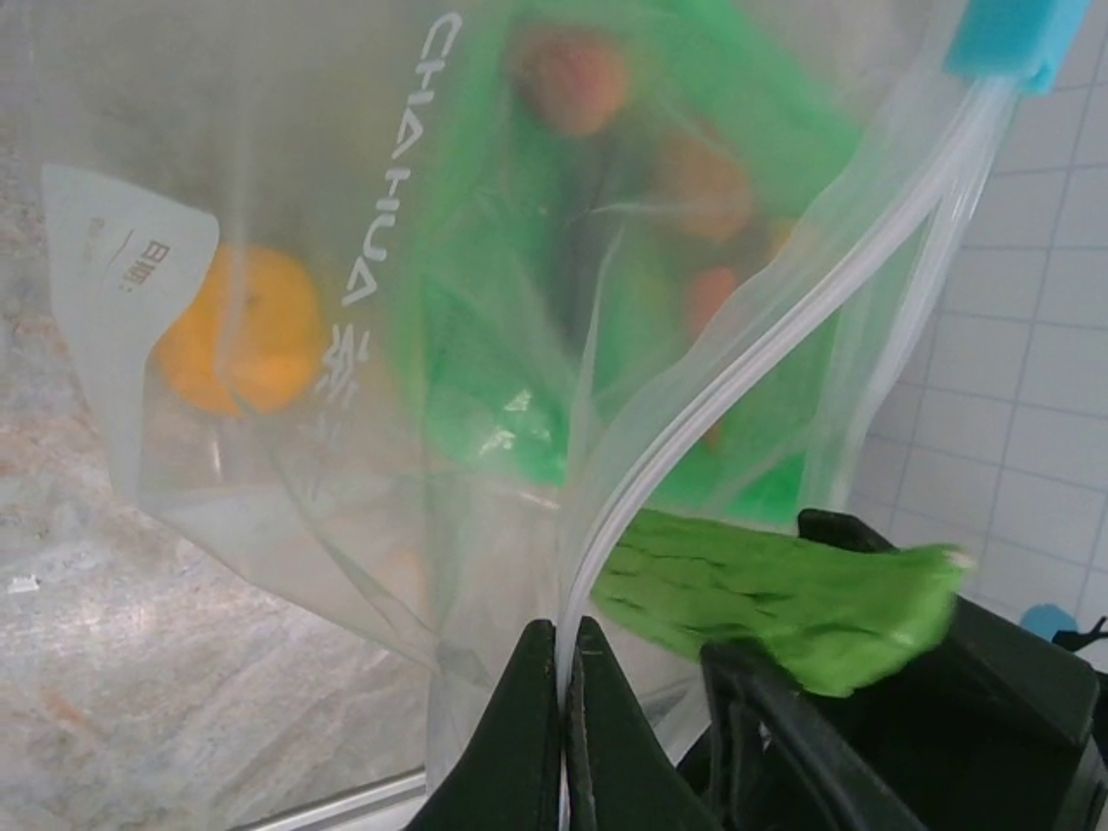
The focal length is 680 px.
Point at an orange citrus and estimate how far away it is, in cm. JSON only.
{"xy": [274, 347], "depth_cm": 32.9}
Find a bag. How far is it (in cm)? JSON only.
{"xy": [433, 286], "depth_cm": 35.3}
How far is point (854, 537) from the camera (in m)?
0.147
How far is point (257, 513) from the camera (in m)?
0.352
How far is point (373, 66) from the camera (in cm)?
33.0
